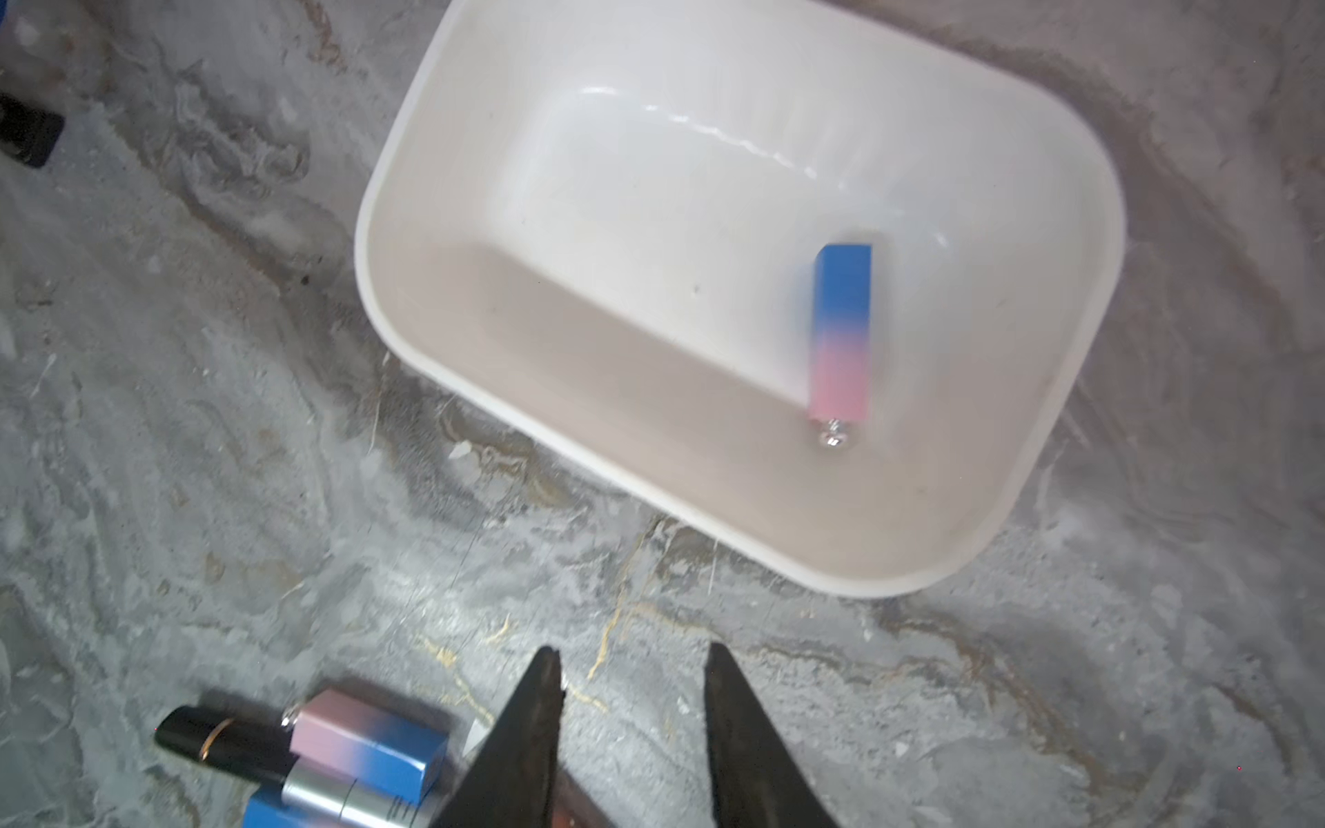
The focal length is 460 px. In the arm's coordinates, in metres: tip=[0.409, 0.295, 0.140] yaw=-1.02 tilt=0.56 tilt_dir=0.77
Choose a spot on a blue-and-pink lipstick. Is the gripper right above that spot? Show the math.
Blue-and-pink lipstick: pixel (842, 333)
Going straight down, the gripper lands at: (675, 546)
Gap right in the image ≈ 0.071 m
Gap up in the image ≈ 0.088 m
Image right, in the arm's axes = (cos(yaw), sin(yaw)) = (cos(-1.02), sin(-1.02)) = (0.523, -0.852)
Image up, in the arm's axes = (-sin(yaw), cos(yaw)) = (0.852, 0.523)
Move = gap right · image right + gap up · image up = 0.071 · (0.523, -0.852) + 0.088 · (0.852, 0.523) = (0.112, -0.014) m
New position = tip + move = (0.409, 0.295) + (0.112, -0.014) = (0.521, 0.281) m
Distance to move = √(0.112² + (-0.014)²) = 0.113 m
Lined up (within 0.02 m)? 0.113 ≥ 0.02, so no
